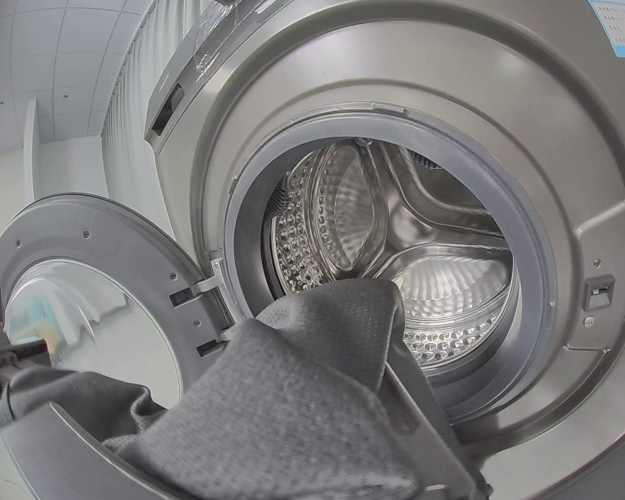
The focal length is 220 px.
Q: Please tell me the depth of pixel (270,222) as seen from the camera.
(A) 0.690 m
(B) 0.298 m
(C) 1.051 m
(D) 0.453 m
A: (B)
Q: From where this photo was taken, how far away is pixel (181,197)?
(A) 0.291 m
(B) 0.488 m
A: (A)
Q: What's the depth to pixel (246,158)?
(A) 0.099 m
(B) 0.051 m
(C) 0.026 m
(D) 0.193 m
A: (D)
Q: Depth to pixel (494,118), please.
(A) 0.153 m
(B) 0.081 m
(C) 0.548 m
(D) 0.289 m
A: (B)
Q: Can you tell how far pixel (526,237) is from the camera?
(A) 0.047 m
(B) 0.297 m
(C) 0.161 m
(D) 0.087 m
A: (D)
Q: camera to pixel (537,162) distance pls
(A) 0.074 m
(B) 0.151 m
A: (A)
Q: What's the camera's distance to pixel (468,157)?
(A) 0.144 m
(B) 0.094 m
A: (B)
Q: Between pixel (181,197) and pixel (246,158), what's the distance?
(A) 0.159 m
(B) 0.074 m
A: (A)
